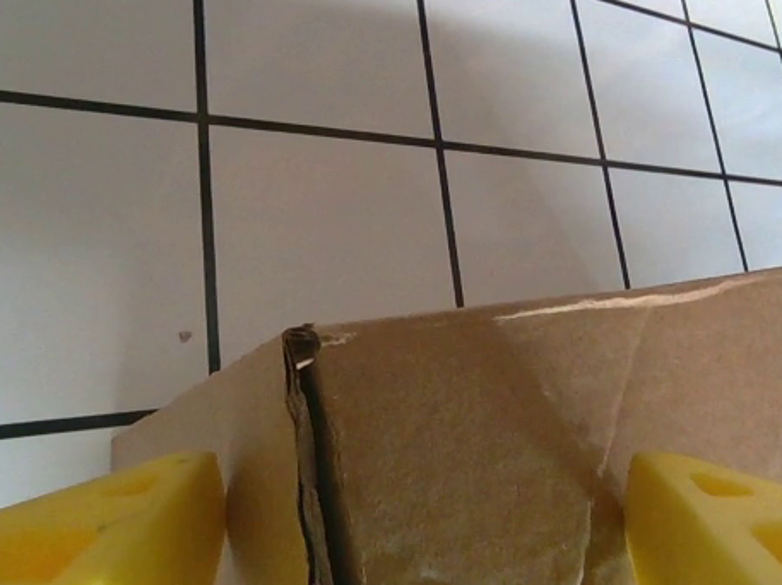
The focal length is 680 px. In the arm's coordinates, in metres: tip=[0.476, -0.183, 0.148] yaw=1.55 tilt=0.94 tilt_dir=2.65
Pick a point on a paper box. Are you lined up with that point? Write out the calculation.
Paper box: at (468, 455)
Spot straight below the gripper: (421, 484)
Error right in the picture: about -0.002 m
Error up in the picture: about 0.003 m
Picture right, in the arm's axes = (cos(yaw), sin(yaw)) = (cos(1.55), sin(1.55)) = (0.021, 1.000)
Picture up, in the arm's axes = (-sin(yaw), cos(yaw)) = (-1.000, 0.021)
Move = error right * picture right + error up * picture up = -0.002 * (0.021, 1.000) + 0.003 * (-1.000, 0.021) = (-0.003, -0.002) m
New position = tip + move = (0.476, -0.183) + (-0.003, -0.002) = (0.473, -0.185) m
Distance to move = sqrt((-0.003)^2 + (-0.002)^2) = 0.004 m
Lined up (within 0.02 m)? 0.004 < 0.02, so yes
